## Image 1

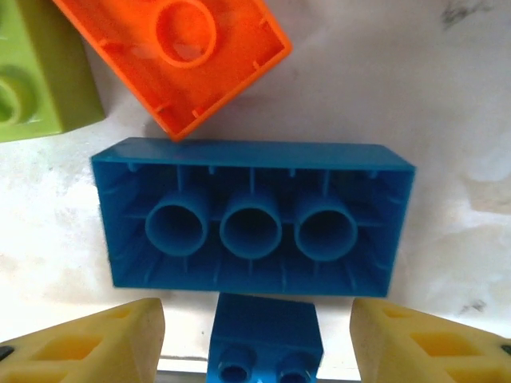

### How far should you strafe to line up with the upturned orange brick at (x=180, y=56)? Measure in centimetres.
1.7 cm to the left.

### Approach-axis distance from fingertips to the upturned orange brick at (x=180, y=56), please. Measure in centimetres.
Estimated 0.7 cm.

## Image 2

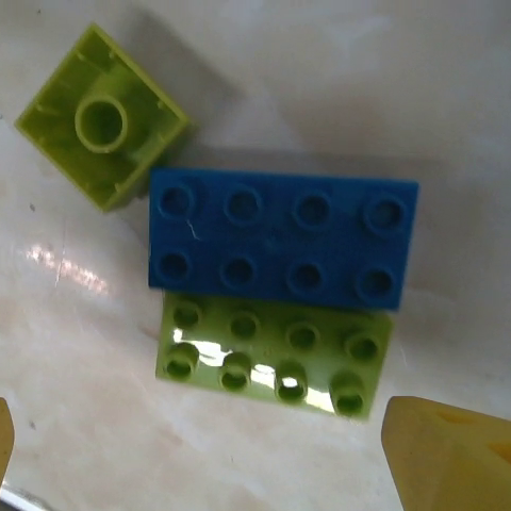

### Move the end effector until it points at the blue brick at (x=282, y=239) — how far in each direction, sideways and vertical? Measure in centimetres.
Needs 2.1 cm to the right and 3.3 cm up to point at the blue brick at (x=282, y=239).

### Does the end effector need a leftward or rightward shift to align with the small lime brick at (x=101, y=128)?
My answer: left.

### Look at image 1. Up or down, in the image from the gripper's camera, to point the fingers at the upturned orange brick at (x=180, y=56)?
In the picture, up.

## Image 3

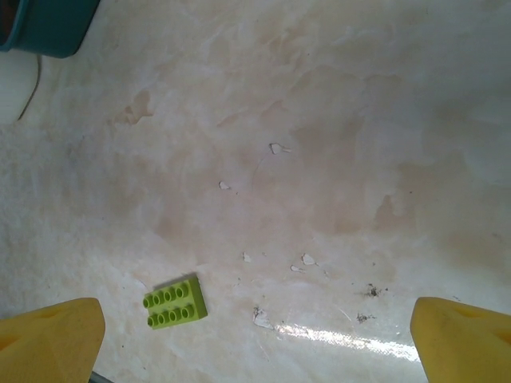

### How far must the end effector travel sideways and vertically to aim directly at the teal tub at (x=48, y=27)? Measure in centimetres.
That's 21.3 cm to the left and 8.9 cm up.

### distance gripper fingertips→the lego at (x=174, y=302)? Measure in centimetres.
The lego at (x=174, y=302) is 18.0 cm away.

